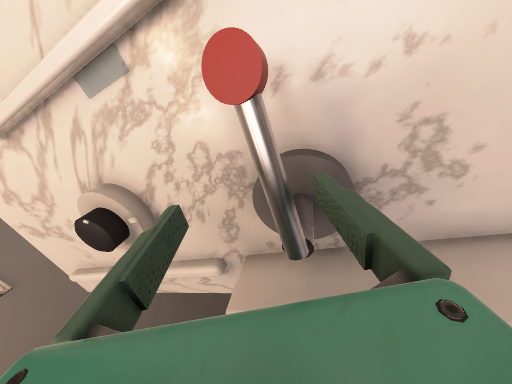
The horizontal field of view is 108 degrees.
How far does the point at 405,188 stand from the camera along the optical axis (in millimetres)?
189

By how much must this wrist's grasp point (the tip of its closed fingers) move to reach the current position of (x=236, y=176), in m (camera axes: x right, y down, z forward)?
(-0.018, -0.027, 0.084)

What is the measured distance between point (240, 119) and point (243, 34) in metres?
0.039

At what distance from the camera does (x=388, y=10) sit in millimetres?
130

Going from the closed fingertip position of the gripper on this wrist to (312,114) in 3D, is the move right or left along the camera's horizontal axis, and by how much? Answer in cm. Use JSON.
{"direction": "right", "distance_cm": 6.0}

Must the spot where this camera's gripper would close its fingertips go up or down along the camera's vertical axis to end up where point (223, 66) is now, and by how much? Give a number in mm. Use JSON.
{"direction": "up", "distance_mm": 74}

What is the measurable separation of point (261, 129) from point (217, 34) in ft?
0.164

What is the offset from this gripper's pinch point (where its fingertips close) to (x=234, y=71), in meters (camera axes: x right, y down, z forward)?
(-0.005, -0.071, -0.049)

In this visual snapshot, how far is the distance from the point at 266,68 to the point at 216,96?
31 millimetres

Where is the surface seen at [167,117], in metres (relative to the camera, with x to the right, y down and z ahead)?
(-0.101, -0.085, 0.211)

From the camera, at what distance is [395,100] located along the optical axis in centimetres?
15.5

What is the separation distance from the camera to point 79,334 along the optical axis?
0.208ft

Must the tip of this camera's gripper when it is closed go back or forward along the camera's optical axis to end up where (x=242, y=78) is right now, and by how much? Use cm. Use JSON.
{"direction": "back", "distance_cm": 4.9}

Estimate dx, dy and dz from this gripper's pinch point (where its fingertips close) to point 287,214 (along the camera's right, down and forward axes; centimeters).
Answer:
(2.8, 0.7, -2.0)

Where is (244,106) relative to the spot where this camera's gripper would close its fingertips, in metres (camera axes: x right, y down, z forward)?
(0.000, -0.057, -0.041)

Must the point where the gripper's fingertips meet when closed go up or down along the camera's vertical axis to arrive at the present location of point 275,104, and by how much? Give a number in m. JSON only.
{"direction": "up", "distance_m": 0.092}

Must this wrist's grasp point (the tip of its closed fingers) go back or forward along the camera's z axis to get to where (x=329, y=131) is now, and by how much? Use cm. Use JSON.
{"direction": "forward", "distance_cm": 3.3}

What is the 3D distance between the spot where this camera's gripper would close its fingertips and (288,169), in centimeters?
6.5

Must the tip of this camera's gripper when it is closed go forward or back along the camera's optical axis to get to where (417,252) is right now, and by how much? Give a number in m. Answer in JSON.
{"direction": "back", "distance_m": 0.084}

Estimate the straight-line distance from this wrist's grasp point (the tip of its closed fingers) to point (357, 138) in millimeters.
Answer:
123
